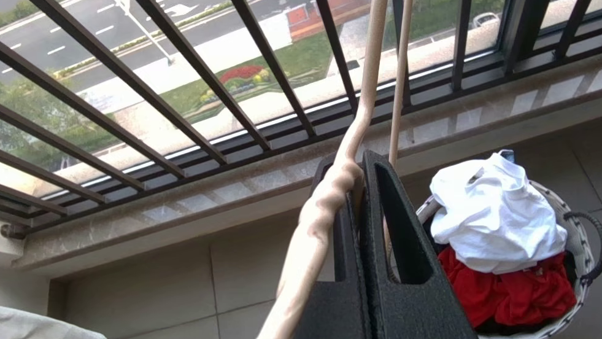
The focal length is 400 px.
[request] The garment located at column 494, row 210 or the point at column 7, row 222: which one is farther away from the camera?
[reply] the point at column 7, row 222
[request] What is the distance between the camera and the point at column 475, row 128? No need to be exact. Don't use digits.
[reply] one hundred six centimetres
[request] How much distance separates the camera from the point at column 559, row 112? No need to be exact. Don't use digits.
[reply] one hundred ten centimetres
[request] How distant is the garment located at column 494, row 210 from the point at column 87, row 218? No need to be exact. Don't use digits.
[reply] one hundred nineteen centimetres
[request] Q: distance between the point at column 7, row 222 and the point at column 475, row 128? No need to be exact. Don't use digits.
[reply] one hundred forty-three centimetres
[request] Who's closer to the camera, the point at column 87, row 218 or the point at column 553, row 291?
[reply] the point at column 553, row 291
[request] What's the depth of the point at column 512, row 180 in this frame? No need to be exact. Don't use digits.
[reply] eighty-one centimetres
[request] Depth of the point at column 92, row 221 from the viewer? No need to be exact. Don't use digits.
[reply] one hundred twenty-nine centimetres
